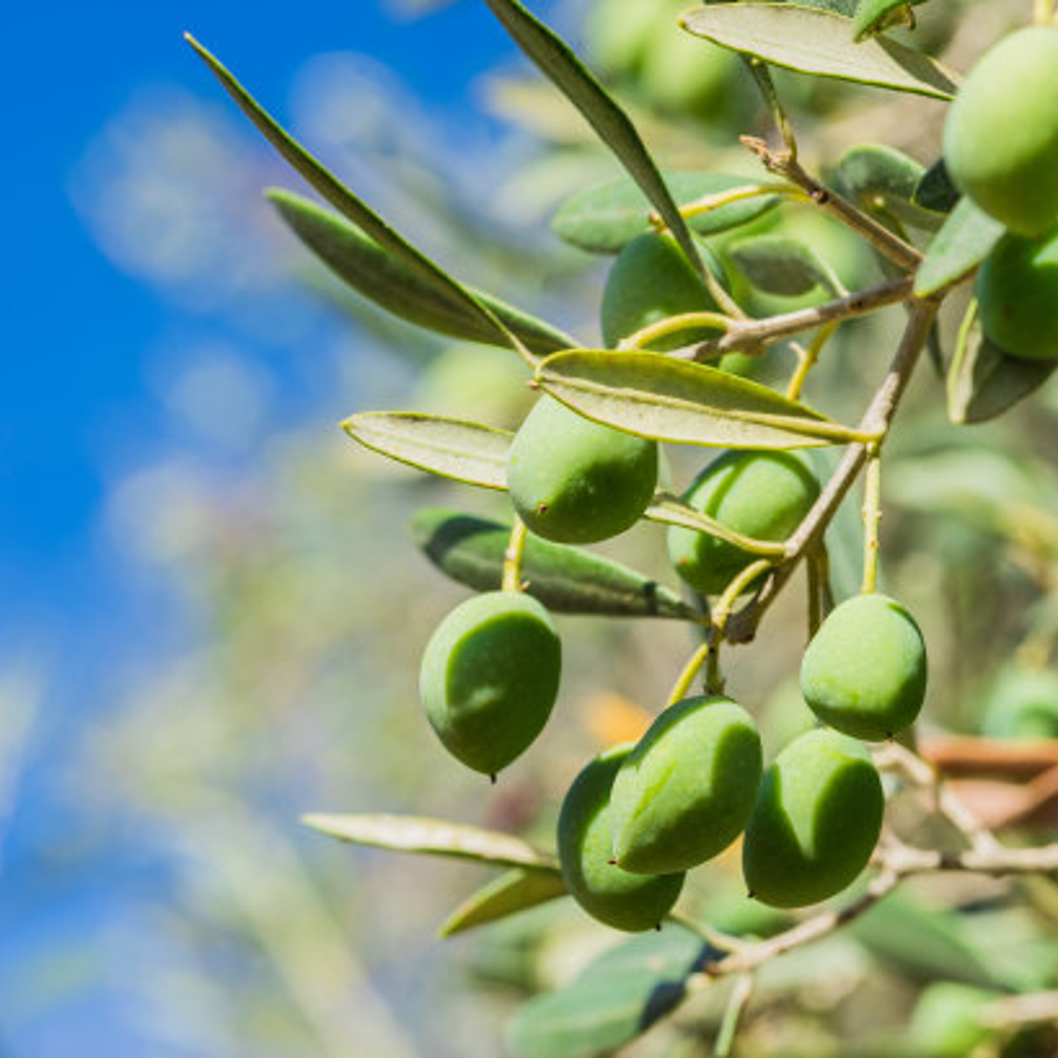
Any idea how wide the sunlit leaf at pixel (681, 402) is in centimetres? 1.0 cm
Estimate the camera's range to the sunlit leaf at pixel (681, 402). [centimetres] 28.9 cm
